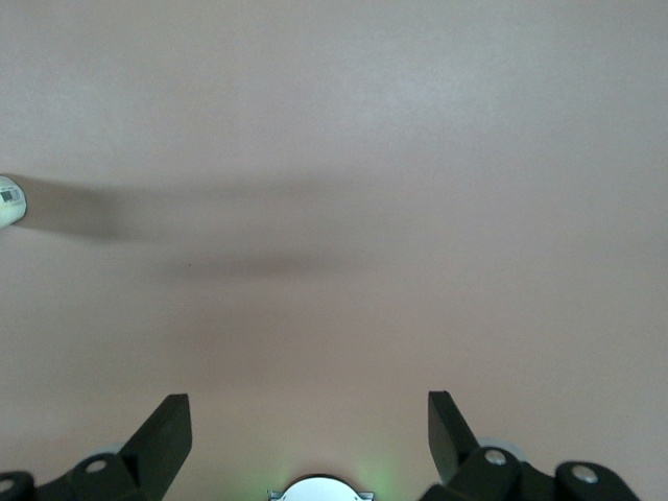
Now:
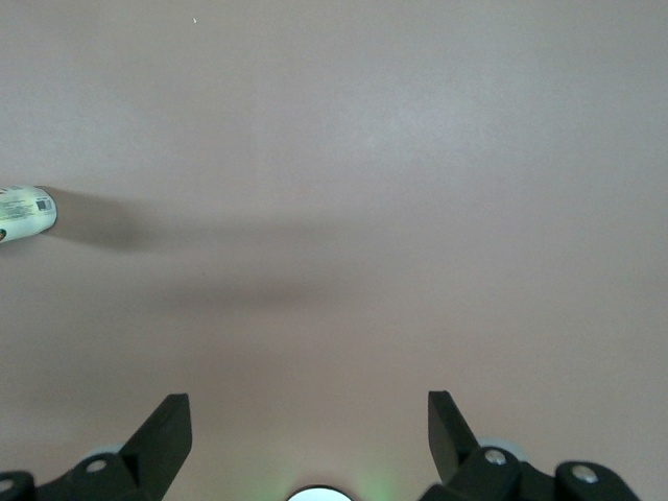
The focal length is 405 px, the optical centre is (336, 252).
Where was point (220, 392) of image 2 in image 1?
[214, 385]
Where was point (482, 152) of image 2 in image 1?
[490, 128]
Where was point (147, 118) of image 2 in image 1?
[118, 96]
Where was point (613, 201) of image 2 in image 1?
[631, 180]
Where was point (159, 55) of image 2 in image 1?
[126, 23]
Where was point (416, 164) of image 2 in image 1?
[417, 142]
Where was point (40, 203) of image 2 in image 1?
[5, 193]
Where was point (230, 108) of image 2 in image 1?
[209, 82]
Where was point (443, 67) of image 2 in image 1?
[447, 31]
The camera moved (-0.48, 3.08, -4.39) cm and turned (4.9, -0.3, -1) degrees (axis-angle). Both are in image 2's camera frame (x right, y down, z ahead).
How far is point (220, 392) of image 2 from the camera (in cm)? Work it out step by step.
Same point in image 1: (214, 385)
Lens distortion: small
Without the rotation = (214, 385) rotated by (-4.9, 0.3, 1) degrees = (210, 422)
Shift in y = 422 - 392 = 30 px
Pixels from centre = 422 - 252 = 170 px
Depth = (focal length * move down - pixels from centre * move ahead) / shift = (405 * 3.08 - 170 * (-4.39)) / 30 = (1247.4 - (-746.3)) / 30 = 1993.7 / 30 = 66.5 cm
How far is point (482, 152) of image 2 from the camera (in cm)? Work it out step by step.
Same point in image 1: (490, 128)
Lens distortion: small
Without the rotation = (490, 128) rotated by (-4.9, 0.3, 1) degrees = (491, 167)
Shift in y = 167 - 152 = 15 px
Pixels from centre = 167 - 252 = -85 px
Depth = (focal length * move down - pixels from centre * move ahead) / shift = (405 * 3.08 - (-85) * (-4.39)) / 15 = (1247.4 - 373.15) / 15 = 874.25 / 15 = 58.3 cm
